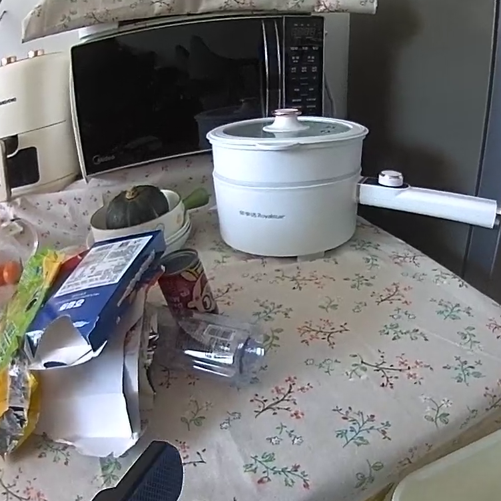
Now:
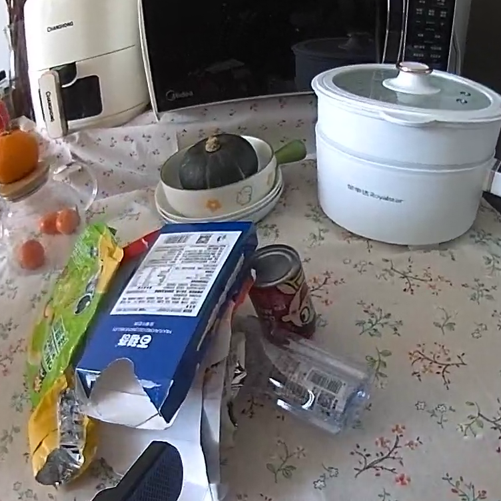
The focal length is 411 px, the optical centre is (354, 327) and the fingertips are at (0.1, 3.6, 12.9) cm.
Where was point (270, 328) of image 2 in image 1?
[178, 312]
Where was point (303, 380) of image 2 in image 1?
[202, 335]
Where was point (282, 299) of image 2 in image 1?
[186, 285]
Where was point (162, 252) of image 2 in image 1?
[92, 257]
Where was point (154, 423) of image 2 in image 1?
[84, 356]
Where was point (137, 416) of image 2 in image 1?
[72, 355]
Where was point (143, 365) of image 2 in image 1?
[77, 315]
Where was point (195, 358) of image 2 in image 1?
[116, 311]
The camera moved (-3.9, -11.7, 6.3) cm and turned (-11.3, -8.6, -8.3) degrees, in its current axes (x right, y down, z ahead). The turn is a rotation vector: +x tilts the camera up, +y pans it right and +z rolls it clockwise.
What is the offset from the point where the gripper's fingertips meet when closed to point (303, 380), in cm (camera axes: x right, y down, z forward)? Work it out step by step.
In image 1: (202, 335)
Lens distortion: small
Corrected for the turn = (202, 335) rotated by (11.3, 8.6, 8.3) degrees = (273, 237)
Parallax in y = 237 - 380 = -143 px
Pixels from centre = 237 - 327 = -90 px
Depth = (focal length * move down - pixels from centre * move ahead) / parallax = (411 * (-11.7) - (-90) * 6.3) / (-143) = (-4808.7 - (-567)) / (-143) = -4241.7 / (-143) = 29.7 cm
Right of the camera = (x - centre x) * depth / focal length = (303 - 354) * 29.7 / 411 = -3.7 cm
Down from the camera = (y - centre y) * depth / focal length = (380 - 327) * 29.7 / 411 = 3.8 cm
Offset = (right, down, depth) - fingertips = (-3.7, 3.8, 29.7) - (0.1, 3.6, 12.9) = (-3.8, 0.2, 16.8) cm
Between the fingers? no
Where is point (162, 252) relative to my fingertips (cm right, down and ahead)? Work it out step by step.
In image 1: (92, 257)
Lens distortion: too large to triangulate
Depth ≈ 30.3 cm
Right of the camera ≈ -15.5 cm
Down from the camera ≈ -6.0 cm
Offset = (right, down, depth) - fingertips = (-15.5, -6.0, 30.3) - (0.1, 3.6, 12.9) = (-15.6, -9.6, 17.4) cm
Between the fingers? no
